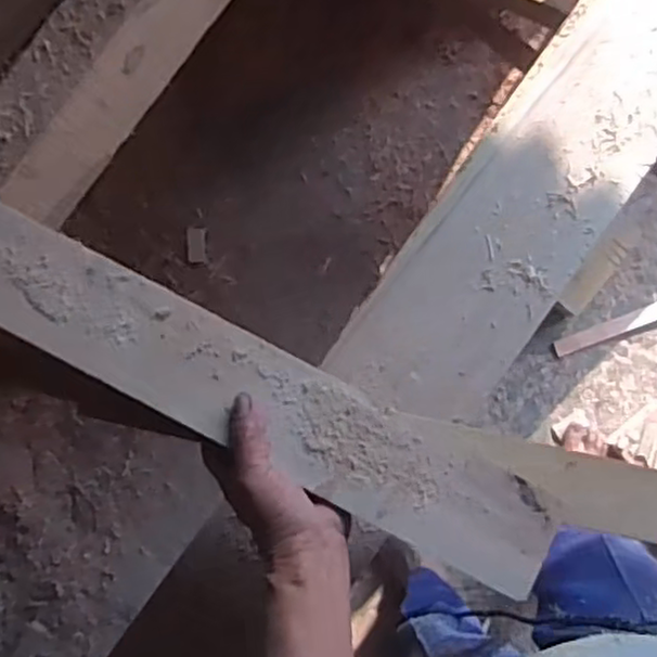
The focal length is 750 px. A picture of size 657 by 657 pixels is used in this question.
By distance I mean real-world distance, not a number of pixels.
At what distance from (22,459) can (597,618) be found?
1.049 m

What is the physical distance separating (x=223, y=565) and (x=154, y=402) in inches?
7.70

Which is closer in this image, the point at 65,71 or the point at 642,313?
the point at 65,71

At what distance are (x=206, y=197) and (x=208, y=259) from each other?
0.114 m

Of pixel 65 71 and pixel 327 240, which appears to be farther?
pixel 327 240

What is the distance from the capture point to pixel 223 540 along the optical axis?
2.209 ft

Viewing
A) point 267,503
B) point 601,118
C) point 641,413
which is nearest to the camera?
point 267,503

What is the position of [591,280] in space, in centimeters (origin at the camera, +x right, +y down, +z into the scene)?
(46.6, -8.5, 129.8)

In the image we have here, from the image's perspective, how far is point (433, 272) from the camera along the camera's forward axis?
2.203 feet

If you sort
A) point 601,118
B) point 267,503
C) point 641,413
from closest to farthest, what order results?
point 267,503
point 601,118
point 641,413

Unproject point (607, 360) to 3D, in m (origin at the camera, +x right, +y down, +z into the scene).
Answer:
(0.501, 0.057, 1.314)

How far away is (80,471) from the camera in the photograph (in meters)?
1.372

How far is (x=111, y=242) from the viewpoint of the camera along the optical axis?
1.374 m

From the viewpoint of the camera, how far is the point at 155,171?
1.385m

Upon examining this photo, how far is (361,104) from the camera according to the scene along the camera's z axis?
1.362 metres

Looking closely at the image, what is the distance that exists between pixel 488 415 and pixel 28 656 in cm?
90.0

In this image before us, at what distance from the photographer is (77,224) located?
1.368m

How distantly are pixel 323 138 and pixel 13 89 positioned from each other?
0.729 m

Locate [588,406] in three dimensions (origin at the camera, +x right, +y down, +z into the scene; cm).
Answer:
(46.3, 13.8, 130.8)

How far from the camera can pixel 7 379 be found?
60.2 centimetres

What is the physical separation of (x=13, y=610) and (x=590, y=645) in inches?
45.18

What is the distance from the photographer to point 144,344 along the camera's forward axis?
566mm

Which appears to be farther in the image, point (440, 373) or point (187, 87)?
point (187, 87)
